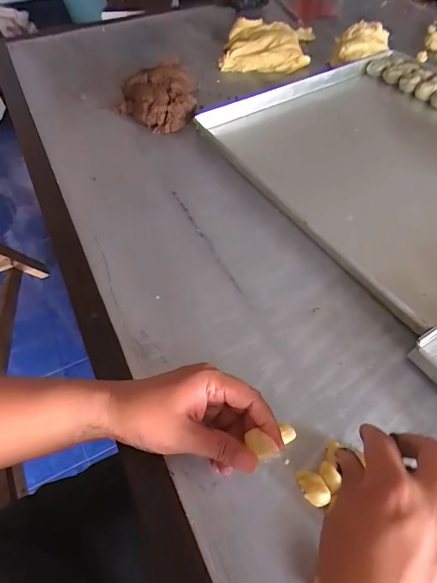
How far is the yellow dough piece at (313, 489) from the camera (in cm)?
31.8
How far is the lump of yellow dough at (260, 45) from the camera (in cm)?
86.3
